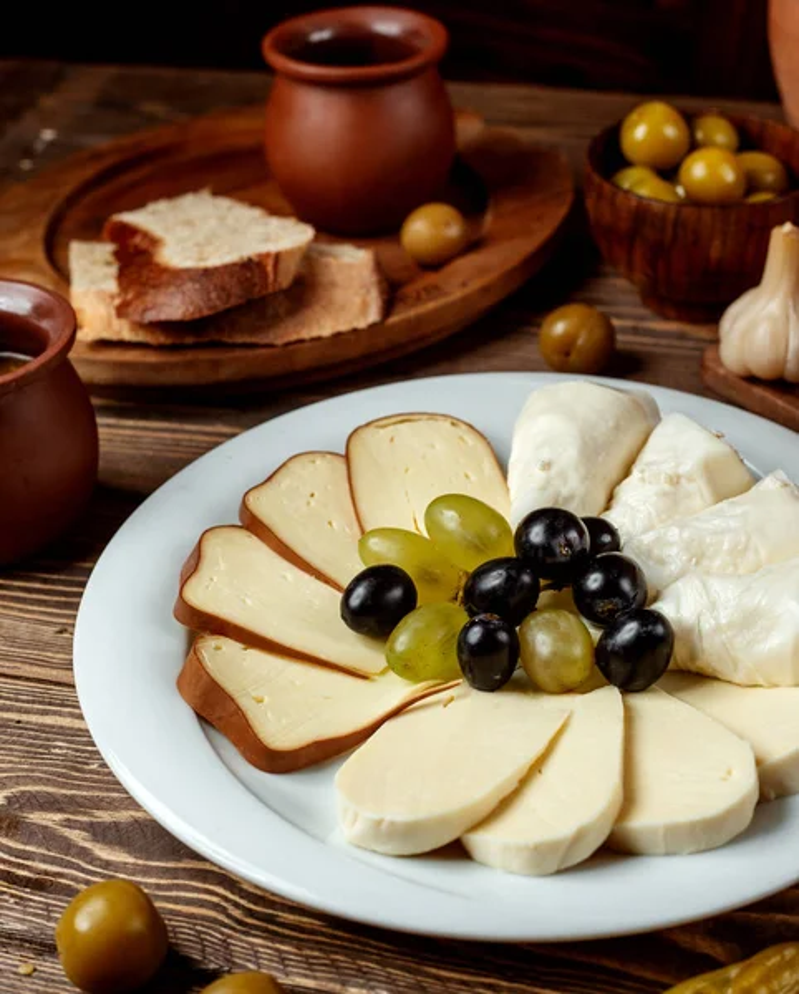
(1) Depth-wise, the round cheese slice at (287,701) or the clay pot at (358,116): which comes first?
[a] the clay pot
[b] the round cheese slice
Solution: b
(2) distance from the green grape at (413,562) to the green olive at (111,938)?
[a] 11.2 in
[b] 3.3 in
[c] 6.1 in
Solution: c
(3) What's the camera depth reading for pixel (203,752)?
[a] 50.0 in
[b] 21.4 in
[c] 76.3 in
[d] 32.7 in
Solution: b
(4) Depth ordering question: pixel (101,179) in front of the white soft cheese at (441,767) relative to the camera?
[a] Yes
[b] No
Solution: b
